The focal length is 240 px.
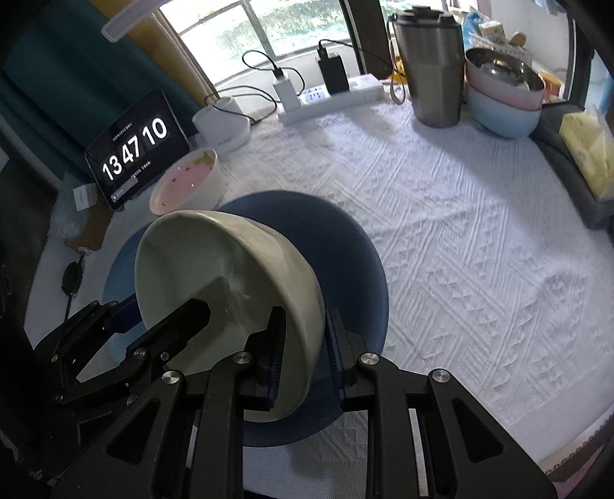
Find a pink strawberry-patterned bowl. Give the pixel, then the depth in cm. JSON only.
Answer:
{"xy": [188, 184], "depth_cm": 32.8}

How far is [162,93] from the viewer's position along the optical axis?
0.329 m

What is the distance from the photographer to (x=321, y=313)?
0.359 feet

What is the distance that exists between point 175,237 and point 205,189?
0.536ft

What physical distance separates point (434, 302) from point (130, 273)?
1.252 ft

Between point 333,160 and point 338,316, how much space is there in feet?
0.747

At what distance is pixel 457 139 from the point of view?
9.28 inches

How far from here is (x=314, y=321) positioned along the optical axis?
9.9 cm

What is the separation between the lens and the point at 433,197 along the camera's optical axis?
0.697 ft

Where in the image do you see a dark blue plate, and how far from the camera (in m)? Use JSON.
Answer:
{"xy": [345, 253], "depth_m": 0.134}

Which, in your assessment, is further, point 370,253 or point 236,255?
point 236,255

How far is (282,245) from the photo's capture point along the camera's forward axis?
0.356ft

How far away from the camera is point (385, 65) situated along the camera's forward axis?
0.382 metres

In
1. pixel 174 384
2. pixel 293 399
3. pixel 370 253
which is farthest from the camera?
pixel 370 253

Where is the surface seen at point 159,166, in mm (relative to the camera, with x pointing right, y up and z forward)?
(-298, 175, 397)

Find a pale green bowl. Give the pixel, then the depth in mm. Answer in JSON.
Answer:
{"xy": [230, 268], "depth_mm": 160}

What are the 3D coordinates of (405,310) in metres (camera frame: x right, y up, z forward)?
(0.082, -0.048, 0.174)

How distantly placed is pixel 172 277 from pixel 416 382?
0.477ft

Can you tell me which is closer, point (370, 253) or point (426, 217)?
point (370, 253)

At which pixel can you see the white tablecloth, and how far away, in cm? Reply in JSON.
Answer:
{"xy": [460, 230], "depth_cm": 18.7}

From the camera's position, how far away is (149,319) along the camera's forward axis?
0.406ft
